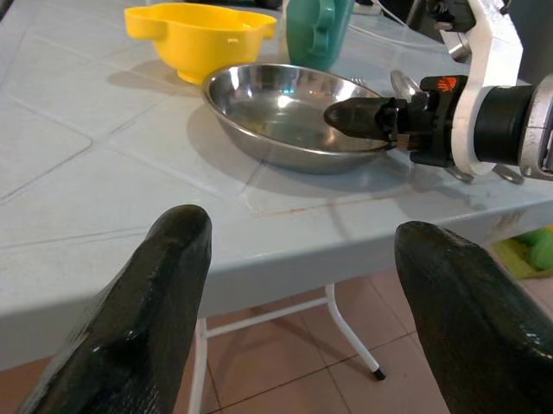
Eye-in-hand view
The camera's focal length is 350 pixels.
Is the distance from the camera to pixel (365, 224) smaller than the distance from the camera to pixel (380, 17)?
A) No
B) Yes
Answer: B) Yes
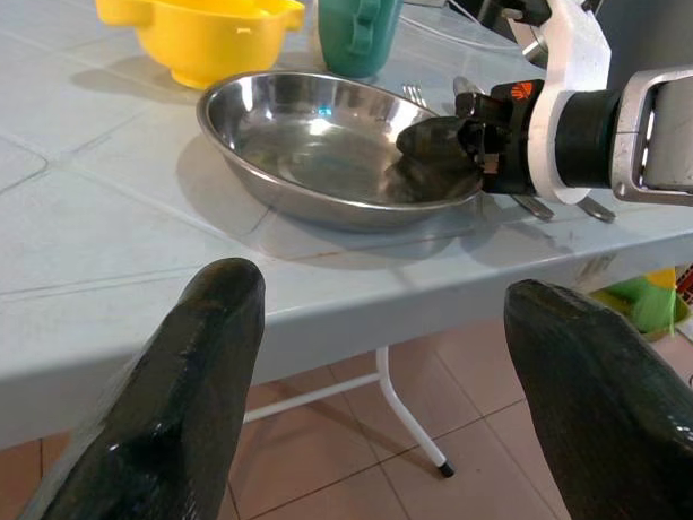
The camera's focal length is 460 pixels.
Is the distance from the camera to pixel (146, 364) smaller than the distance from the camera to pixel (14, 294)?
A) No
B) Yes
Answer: B) Yes
